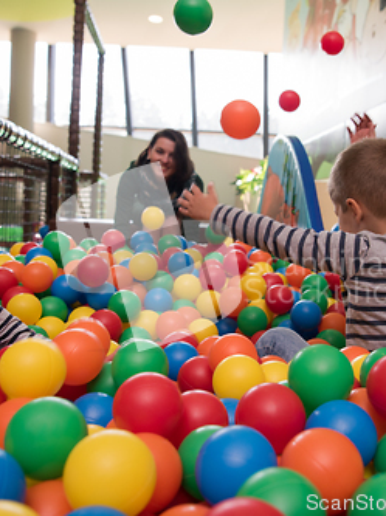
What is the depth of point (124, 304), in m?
1.594
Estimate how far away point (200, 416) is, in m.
0.772
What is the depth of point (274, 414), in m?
0.738
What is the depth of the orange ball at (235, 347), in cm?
106.4
